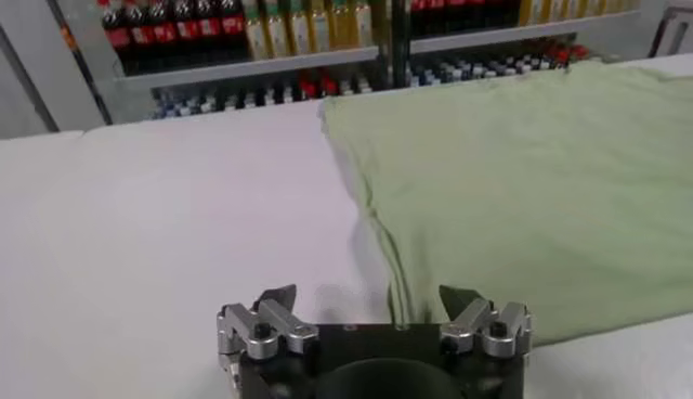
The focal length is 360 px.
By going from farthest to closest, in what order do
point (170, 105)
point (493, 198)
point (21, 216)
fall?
1. point (170, 105)
2. point (21, 216)
3. point (493, 198)

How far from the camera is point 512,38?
50.83 inches

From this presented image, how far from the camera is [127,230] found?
0.350m

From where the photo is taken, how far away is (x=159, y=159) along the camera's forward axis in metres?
0.467

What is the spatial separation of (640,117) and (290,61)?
101.9cm

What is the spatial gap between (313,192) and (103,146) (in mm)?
357

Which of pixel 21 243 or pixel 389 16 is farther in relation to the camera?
pixel 389 16

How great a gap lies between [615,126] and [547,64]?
1132 millimetres

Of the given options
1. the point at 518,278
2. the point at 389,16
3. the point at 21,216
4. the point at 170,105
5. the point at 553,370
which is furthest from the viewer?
the point at 170,105

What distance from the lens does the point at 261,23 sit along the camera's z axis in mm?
1172

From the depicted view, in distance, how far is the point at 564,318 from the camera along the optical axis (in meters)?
0.232

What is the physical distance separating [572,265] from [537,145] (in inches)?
7.65

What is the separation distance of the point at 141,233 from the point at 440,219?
28.5 cm

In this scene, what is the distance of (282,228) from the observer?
333 mm

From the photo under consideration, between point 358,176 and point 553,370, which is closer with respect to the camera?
point 553,370

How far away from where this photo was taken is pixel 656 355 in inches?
8.19

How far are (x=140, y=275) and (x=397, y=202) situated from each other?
0.238m

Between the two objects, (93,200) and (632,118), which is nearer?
(93,200)

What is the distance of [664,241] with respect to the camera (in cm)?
27.8

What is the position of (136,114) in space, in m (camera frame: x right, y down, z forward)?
(-0.779, -0.337, 1.317)

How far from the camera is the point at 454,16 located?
1256 mm

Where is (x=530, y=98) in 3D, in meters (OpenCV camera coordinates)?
(0.275, -0.160, 0.533)

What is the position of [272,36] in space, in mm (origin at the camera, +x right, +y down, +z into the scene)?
(-249, -564, 1191)
